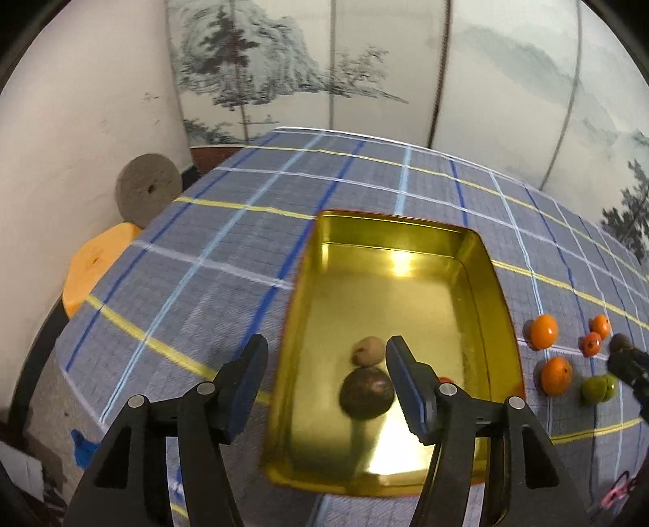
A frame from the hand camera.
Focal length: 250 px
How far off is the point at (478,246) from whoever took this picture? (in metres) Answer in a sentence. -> The range from the camera to the point at (478,246) is 0.224 metres.
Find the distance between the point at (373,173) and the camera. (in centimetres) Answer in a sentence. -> From the lens, the point at (373,173) is about 40.0 centimetres away.
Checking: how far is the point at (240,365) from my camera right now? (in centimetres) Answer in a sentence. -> In this image, the depth of the point at (240,365) is roughly 8.7 centimetres.
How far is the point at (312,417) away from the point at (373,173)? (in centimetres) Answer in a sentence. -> In the real scene, the point at (312,417) and the point at (373,173) are separated by 37.8 centimetres, point to point.
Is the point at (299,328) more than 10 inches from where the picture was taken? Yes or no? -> no
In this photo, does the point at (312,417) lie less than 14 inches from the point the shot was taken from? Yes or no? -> yes
